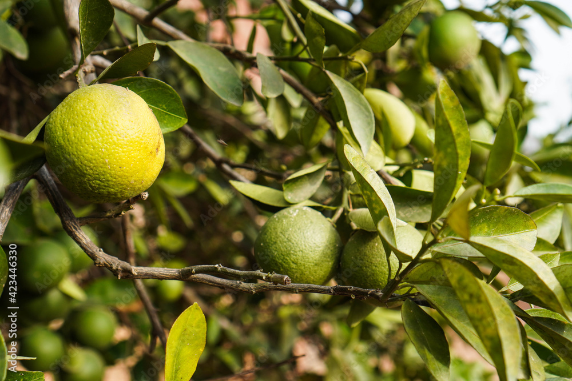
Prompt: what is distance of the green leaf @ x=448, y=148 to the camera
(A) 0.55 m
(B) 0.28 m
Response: (B)

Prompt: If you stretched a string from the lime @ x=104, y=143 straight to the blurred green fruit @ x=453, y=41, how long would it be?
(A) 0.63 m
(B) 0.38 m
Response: (B)

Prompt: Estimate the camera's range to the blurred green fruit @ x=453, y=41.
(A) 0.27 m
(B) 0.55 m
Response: (B)

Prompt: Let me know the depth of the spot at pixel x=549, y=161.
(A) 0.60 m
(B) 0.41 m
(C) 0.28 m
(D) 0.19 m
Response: (A)

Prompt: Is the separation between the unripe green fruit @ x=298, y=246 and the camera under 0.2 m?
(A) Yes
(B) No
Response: (B)

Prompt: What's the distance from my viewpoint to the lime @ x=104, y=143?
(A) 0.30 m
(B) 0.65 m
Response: (A)

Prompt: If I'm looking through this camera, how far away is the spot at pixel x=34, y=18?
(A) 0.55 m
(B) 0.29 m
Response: (A)

